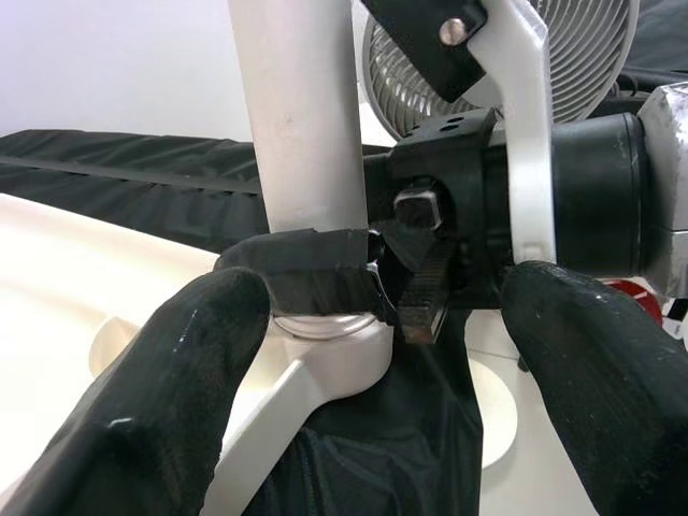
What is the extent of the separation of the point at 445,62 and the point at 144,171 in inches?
13.48

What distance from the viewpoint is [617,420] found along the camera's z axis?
0.062 meters

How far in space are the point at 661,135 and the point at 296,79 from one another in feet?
0.322

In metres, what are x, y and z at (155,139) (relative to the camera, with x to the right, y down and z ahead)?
(-0.192, -0.120, 0.439)

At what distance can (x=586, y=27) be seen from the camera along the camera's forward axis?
374 millimetres

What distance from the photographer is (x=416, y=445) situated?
0.520 feet

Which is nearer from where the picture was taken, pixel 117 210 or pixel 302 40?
pixel 302 40

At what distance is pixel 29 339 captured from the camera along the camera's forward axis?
202mm

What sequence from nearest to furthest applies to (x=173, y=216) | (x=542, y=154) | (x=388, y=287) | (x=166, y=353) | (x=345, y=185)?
(x=166, y=353) → (x=542, y=154) → (x=388, y=287) → (x=345, y=185) → (x=173, y=216)

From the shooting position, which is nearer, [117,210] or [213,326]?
[213,326]

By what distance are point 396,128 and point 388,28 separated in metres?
0.343

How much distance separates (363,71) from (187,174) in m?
0.202

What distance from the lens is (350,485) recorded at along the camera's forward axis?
148 mm

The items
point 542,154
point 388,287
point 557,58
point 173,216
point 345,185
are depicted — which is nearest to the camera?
point 542,154

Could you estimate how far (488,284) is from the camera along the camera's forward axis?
0.419 feet

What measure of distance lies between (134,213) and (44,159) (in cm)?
18.4

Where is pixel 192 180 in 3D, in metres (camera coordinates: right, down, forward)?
(-0.127, -0.066, 0.363)

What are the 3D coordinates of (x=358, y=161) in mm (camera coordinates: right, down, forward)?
(4, -33, 150)

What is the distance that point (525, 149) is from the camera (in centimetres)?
10.1

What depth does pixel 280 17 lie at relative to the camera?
127 mm

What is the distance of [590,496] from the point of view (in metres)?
0.071

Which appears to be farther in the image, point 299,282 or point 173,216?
point 173,216

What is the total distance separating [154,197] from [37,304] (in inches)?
5.35
